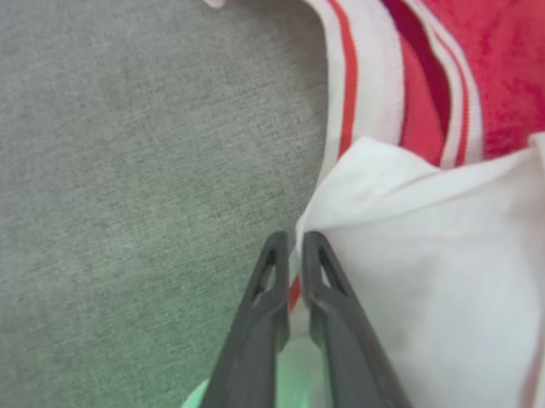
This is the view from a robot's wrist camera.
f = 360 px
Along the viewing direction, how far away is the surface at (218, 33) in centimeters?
14cm

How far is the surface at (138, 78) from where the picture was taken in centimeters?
15cm

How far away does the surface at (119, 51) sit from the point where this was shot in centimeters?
15cm

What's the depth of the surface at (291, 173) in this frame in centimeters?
13cm

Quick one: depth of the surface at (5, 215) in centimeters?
14cm

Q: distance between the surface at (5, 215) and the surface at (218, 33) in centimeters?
11cm

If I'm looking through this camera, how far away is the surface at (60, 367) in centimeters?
13cm

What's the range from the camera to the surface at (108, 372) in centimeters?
13cm

